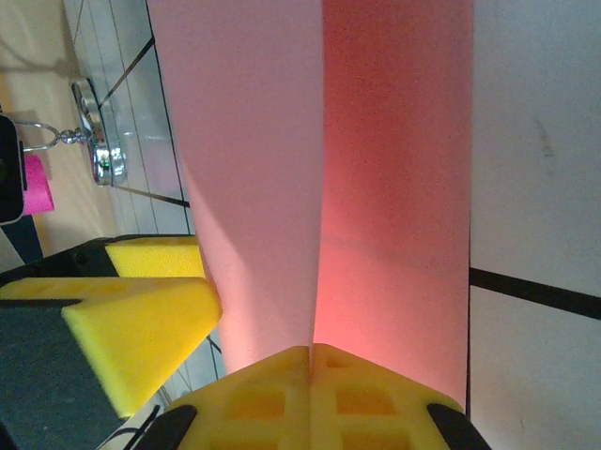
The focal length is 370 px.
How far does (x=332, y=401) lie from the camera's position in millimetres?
65

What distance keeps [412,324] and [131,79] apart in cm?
28.8

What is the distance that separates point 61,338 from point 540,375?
0.362 ft

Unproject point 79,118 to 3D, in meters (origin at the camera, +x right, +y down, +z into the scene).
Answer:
(-0.284, -0.142, 0.473)

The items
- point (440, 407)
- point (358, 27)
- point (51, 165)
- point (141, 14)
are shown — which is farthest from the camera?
point (51, 165)

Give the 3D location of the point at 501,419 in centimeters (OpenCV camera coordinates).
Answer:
(4.4, 4.1, 7.9)

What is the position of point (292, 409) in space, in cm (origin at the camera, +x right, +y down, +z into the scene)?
(-0.1, 3.0, 6.2)

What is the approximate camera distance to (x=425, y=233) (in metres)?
0.085

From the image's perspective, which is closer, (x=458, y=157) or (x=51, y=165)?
(x=458, y=157)

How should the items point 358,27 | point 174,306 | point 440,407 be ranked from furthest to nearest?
point 174,306, point 358,27, point 440,407

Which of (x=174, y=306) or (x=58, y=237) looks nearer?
(x=174, y=306)

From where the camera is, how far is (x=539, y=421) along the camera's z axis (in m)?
0.072

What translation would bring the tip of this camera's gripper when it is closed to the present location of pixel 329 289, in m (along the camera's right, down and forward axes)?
(0.008, -0.014, 0.031)

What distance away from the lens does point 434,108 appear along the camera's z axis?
0.076 m

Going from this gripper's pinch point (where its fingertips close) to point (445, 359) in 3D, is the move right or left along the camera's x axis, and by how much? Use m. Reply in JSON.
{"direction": "right", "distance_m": 0.033}

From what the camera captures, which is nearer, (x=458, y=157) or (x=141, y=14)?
(x=458, y=157)

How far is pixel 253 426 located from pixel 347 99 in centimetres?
7.9

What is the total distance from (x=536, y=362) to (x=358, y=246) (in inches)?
1.99

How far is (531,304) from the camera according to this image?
2.70 inches

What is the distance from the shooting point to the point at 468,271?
3.08 inches

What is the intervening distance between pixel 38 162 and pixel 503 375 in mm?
620

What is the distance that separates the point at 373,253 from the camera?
10.2 cm

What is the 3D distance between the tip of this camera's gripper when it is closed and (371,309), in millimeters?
26

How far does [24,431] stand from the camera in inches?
3.91

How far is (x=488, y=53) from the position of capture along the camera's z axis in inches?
2.55

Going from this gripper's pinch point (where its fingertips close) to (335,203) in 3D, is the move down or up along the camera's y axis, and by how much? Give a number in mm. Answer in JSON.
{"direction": "up", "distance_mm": 42}

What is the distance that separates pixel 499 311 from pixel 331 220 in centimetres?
5.4
